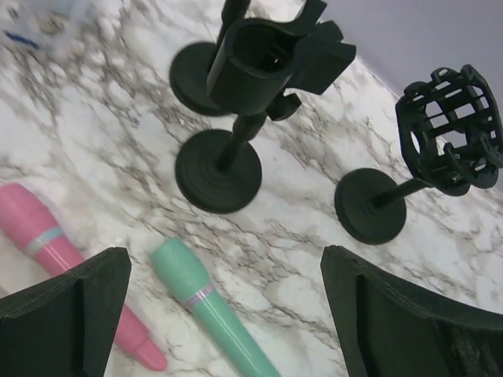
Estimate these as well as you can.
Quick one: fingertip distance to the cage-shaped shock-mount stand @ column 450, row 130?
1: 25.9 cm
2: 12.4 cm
1
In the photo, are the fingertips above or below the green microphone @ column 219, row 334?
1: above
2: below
1
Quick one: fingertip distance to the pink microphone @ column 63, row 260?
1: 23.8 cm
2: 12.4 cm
1
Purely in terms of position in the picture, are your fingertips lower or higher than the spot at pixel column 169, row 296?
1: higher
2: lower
1
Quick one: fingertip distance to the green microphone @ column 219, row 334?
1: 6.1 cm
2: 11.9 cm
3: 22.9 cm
3
